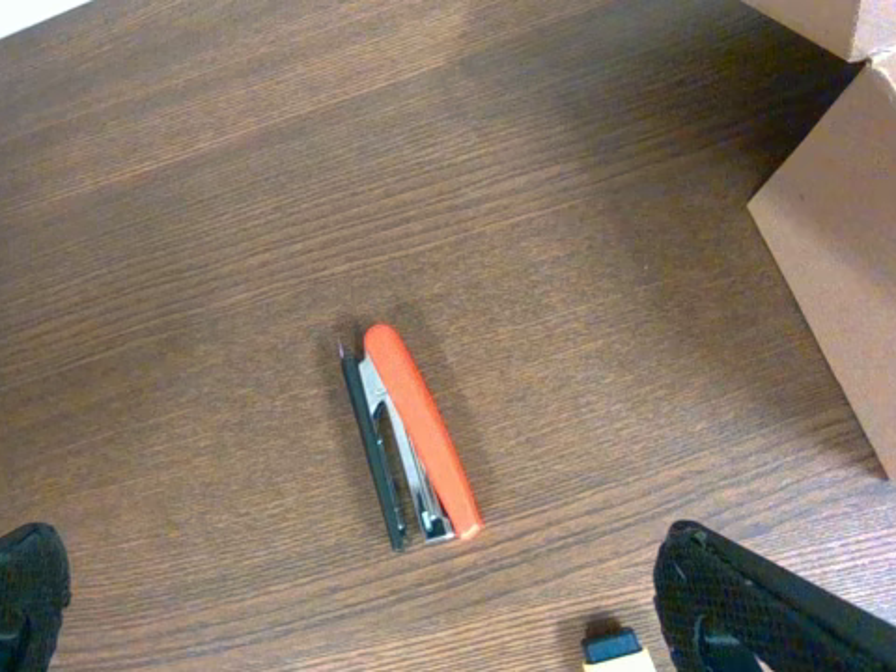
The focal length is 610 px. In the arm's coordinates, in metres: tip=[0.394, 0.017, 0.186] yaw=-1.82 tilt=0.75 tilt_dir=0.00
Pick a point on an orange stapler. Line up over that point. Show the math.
Orange stapler: at (385, 381)
Going straight down, the gripper lands at: (457, 522)
Error right in the image ≈ -0.030 m
Error up in the image ≈ 0.061 m
Image right, in the arm's axes = (cos(yaw), sin(yaw)) = (cos(-1.82), sin(-1.82)) = (-0.247, -0.969)
Image up, in the arm's axes = (-sin(yaw), cos(yaw)) = (0.969, -0.247)
Move = error right × image right + error up × image up = -0.030 × (-0.247, -0.969) + 0.061 × (0.969, -0.247) = (0.067, 0.014) m
Goal = tip + move = (0.394, 0.017) + (0.067, 0.014) = (0.461, 0.031) m
Length of the move = √(0.067² + 0.014²) = 0.068 m
Already lined up (within 0.02 m)? 0.068 ≥ 0.02, so no
